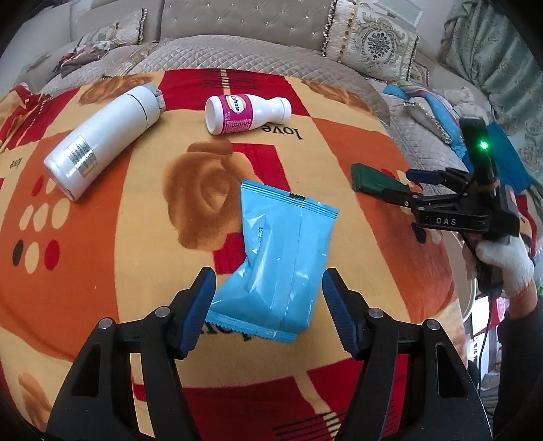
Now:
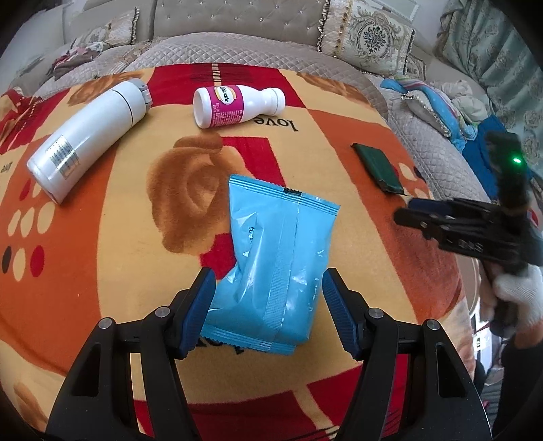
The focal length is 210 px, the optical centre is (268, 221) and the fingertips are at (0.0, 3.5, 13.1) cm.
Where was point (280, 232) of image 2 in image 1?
[285, 233]
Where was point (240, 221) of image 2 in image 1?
[250, 222]
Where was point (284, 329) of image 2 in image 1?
[288, 318]
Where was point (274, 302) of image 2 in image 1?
[279, 294]
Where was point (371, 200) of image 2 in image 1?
[368, 206]
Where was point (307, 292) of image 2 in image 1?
[309, 286]
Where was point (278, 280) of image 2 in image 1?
[283, 274]
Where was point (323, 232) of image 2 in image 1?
[323, 233]
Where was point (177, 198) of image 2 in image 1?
[191, 199]
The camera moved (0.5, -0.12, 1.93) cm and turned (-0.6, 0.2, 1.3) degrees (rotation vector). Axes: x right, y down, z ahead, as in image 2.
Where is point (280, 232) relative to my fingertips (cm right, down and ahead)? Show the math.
Match in image 1: (285, 233)
Lens distortion: small
Corrected for the turn = (285, 233) rotated by (0.6, -0.2, -1.3) degrees = (284, 230)
Parallax in x = 284 − 280 = 4 px, too small to triangulate
Estimated depth ≈ 14.5 cm
Right of the camera = (x − centre x) × depth / focal length = (280 − 268) × 14.5 / 210 = 0.8 cm
Down from the camera = (y − centre y) × depth / focal length = (232 − 221) × 14.5 / 210 = 0.8 cm
Offset = (right, down, depth) − fingertips = (0.8, 0.8, 14.5) − (0.0, 3.5, 13.1) = (0.8, -2.7, 1.4) cm
Between the fingers? no
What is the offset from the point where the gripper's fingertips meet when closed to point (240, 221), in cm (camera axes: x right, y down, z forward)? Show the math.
Match in image 1: (250, 222)
Lens distortion: small
Corrected for the turn = (250, 222) rotated by (0.6, -0.2, -1.3) degrees = (249, 220)
Parallax in x = 249 − 240 = 9 px, too small to triangulate
Estimated depth ≈ 14.6 cm
Right of the camera = (x − centre x) × depth / focal length = (240 − 268) × 14.6 / 210 = -1.9 cm
Down from the camera = (y − centre y) × depth / focal length = (221 − 221) × 14.6 / 210 = 0.0 cm
Offset = (right, down, depth) − fingertips = (-1.9, 0.0, 14.6) − (0.0, 3.5, 13.1) = (-1.9, -3.5, 1.5) cm
Between the fingers? no
